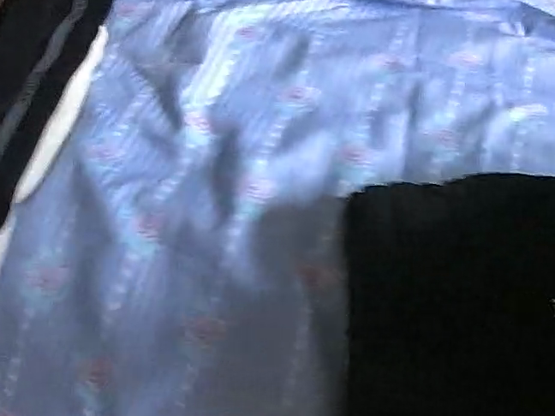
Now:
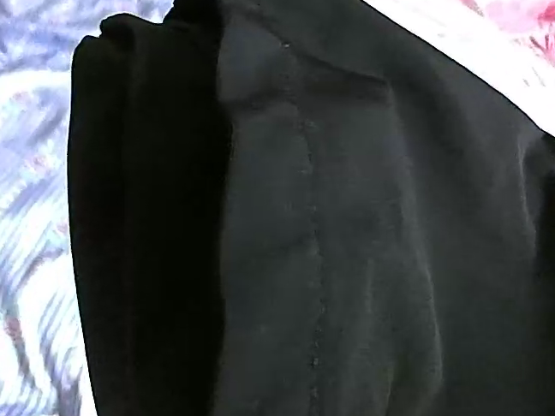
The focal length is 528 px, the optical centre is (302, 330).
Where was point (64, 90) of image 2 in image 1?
[297, 19]
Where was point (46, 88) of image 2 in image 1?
[275, 20]
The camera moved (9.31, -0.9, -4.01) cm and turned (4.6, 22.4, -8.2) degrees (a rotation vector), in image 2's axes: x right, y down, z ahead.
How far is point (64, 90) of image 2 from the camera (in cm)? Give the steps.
Match in image 1: (297, 19)
Lens distortion: too large to triangulate
Depth: about 37.8 cm
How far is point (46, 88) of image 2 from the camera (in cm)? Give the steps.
Match in image 1: (275, 20)
Lens distortion: too large to triangulate
Depth: about 37.0 cm
